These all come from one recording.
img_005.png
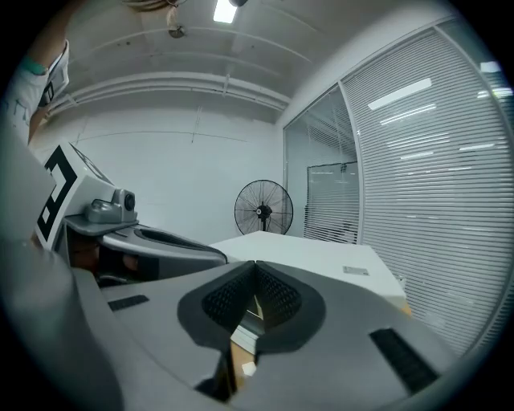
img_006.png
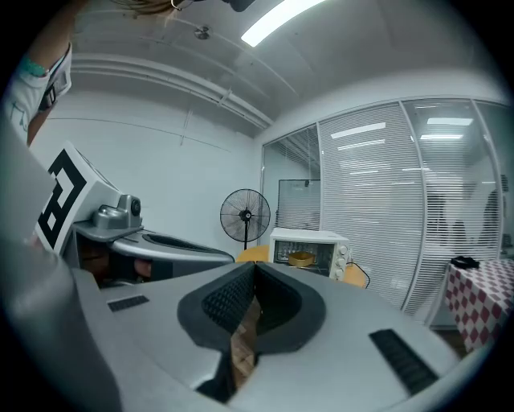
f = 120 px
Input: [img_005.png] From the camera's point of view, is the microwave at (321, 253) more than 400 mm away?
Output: no
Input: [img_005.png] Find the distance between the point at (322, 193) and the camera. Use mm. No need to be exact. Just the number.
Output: 1125
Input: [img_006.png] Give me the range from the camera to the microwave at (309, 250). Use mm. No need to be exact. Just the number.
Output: 801
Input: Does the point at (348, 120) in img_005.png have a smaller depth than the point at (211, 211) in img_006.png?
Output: yes
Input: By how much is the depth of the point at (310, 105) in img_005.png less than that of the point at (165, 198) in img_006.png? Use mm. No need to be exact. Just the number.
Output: 262
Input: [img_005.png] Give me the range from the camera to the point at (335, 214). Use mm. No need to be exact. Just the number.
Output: 974
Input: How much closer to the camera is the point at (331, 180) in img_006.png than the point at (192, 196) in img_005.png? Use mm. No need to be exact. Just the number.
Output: 324
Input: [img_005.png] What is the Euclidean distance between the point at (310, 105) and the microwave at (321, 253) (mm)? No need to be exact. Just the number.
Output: 1624
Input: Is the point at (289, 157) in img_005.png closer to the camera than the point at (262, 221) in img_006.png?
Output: yes
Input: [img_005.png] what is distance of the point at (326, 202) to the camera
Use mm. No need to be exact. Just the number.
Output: 1074
